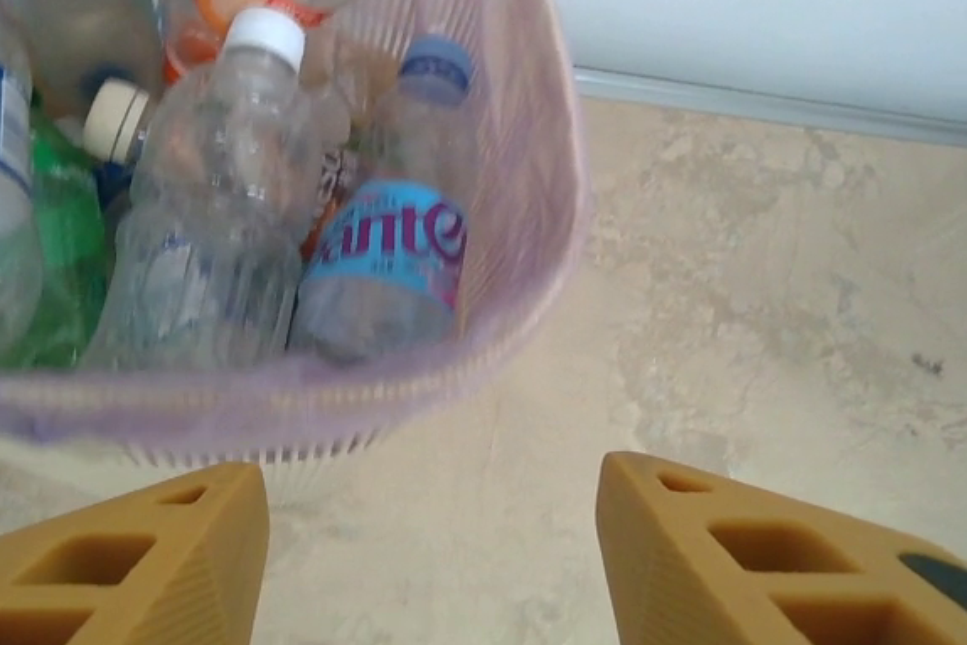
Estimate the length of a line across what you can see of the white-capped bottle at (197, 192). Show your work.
Physical span: about 6.3 cm
Edge pixels: (133, 175), (312, 225)
Span in pixels = sqrt((312 - 133)^2 + (225 - 175)^2) = 186 px
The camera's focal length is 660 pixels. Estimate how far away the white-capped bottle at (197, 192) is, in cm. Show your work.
Distance from the camera = focal length * physical span / span in pixels = 660 * 6.3 / 186 = 22.4 cm
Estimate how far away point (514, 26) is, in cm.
25.3
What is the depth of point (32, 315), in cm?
20.4
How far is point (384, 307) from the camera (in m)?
0.204
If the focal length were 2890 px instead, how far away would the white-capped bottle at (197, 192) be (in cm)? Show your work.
Distance from the camera = focal length * physical span / span in pixels = 2890 * 6.3 / 186 = 97.9 cm
